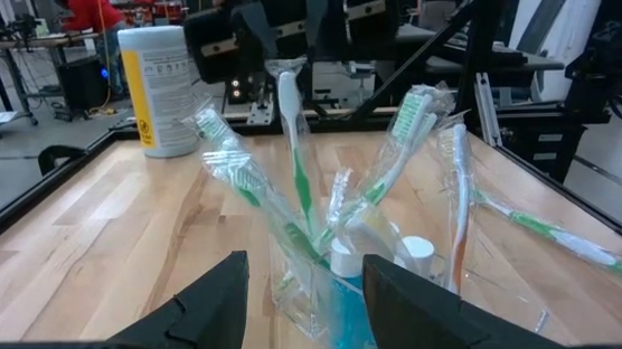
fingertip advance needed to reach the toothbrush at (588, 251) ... 22.9 cm.
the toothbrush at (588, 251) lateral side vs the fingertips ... Right.
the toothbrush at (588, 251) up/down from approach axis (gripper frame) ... Down by 11.1 cm.
